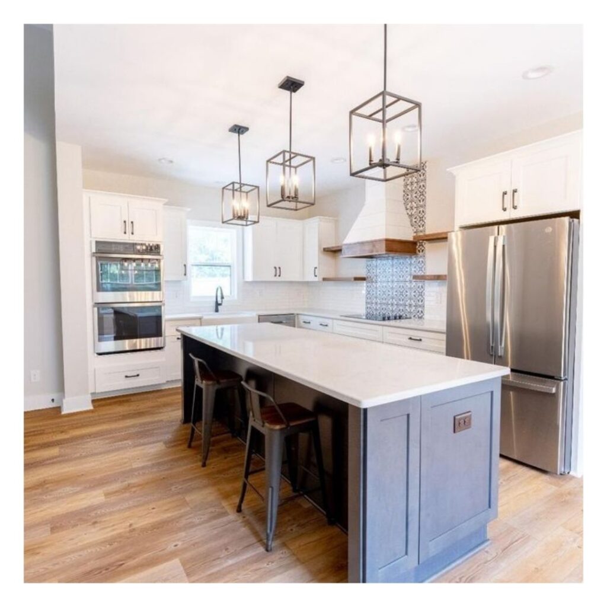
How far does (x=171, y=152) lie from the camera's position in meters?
4.07

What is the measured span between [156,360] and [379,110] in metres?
3.96

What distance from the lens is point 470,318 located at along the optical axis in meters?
3.14

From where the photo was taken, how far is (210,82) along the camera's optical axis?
263 cm

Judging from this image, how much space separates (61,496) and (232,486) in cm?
108

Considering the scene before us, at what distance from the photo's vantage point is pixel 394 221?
4.52 metres

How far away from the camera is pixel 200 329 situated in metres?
3.57

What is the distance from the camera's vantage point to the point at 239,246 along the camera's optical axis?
586 centimetres

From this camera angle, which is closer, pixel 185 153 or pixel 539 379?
pixel 539 379

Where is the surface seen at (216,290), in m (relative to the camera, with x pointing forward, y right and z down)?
(5.63, -1.27, -0.19)

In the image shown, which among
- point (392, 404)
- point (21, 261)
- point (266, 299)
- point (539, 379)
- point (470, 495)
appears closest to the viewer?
point (21, 261)

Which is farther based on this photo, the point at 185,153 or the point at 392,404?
the point at 185,153

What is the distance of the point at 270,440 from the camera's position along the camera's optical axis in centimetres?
197

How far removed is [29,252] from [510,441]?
482 centimetres

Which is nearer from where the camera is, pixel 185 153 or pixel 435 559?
pixel 435 559

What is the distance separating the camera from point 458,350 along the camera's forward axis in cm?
323

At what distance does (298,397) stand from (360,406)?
3.47 ft

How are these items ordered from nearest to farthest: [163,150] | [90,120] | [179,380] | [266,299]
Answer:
[90,120], [163,150], [179,380], [266,299]

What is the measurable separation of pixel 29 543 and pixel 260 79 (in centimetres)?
305

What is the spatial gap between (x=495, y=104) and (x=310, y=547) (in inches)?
130

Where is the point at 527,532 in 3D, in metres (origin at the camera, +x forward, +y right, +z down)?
(2.09, 1.22, 1.24)

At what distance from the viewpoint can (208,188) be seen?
5.59 meters

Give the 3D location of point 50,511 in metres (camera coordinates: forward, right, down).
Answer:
(2.29, -1.51, 1.24)
